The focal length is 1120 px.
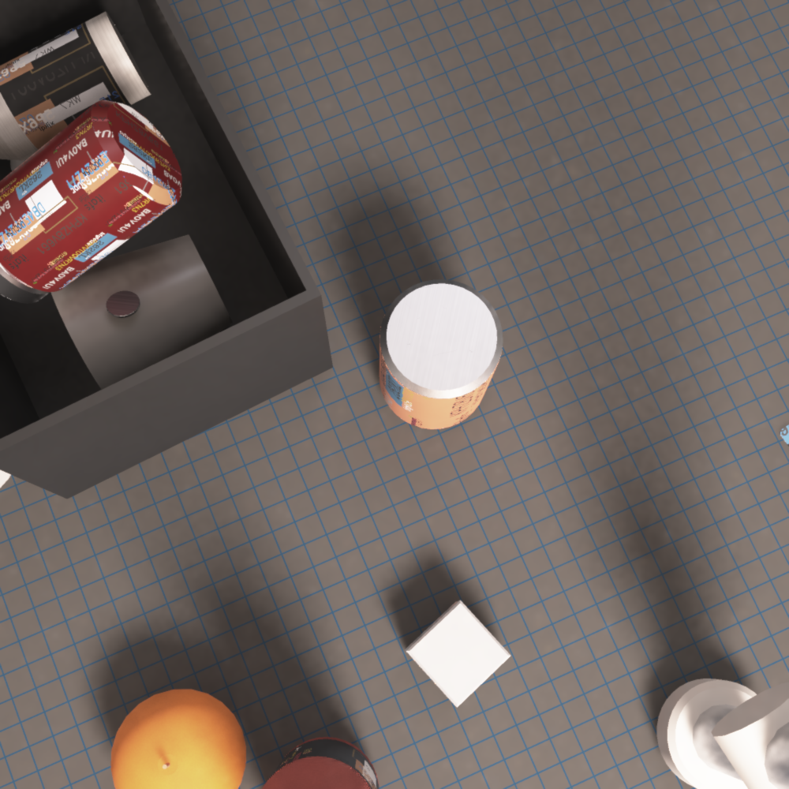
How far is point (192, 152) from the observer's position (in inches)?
31.62

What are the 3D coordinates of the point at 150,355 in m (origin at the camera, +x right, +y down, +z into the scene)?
(-0.154, -0.025, 0.704)

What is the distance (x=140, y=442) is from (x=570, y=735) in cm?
33.6

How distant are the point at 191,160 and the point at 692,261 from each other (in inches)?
14.36

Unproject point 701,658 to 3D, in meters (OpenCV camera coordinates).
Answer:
(0.203, 0.174, 0.738)

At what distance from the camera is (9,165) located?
79.9cm

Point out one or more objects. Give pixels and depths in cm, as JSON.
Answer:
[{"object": "can", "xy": [438, 353], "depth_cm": 66.5}, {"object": "coin", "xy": [123, 304], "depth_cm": 68.4}]

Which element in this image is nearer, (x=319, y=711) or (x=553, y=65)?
(x=319, y=711)

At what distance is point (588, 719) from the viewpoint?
0.73 metres

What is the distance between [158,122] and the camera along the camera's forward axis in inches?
31.80

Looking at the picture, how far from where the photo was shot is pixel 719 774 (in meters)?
0.69

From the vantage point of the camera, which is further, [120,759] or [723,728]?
[120,759]

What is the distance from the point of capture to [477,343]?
0.67m

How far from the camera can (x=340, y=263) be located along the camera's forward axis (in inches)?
31.14

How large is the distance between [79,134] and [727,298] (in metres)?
0.45

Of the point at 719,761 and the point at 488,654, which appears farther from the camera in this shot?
the point at 488,654

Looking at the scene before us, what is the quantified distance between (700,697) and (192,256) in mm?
422

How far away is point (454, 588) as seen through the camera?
2.444 feet
